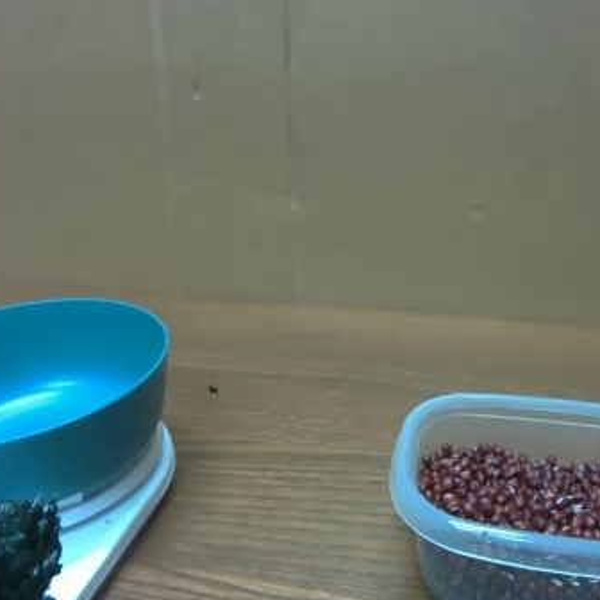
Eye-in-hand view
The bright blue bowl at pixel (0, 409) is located 14.3 in from the end effector's fingertips.
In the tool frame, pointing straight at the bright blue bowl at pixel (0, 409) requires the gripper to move down.
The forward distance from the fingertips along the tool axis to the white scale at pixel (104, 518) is 6.8 in.
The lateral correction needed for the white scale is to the left.
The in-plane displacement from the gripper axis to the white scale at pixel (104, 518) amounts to 5.3 in to the left and 6.4 in down.
